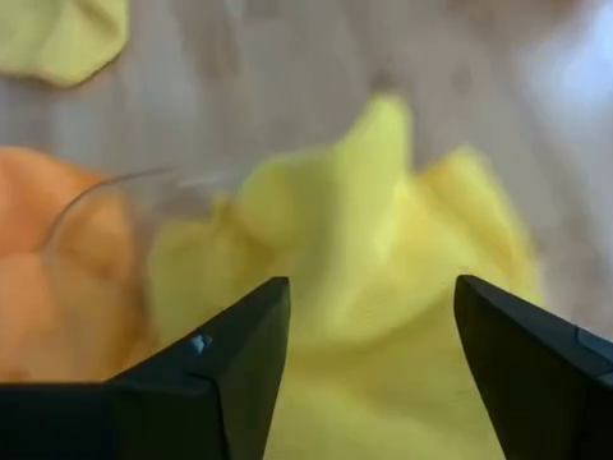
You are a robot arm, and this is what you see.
To aim at the orange towel seen at 21,332, where should the TCP go, across and up or down, in centimetres? Round it. Tell me briefly. 18 cm to the left and 7 cm down.
How far apart are the jaw tips and the yellow towel seen at 52,40, in centimetres? Round it. Answer in a sentence. It's 31 cm.
How much distance separates the camera from the orange towel seen at 21,332, in centimetres? Round it. Tell me briefly. About 22 cm.
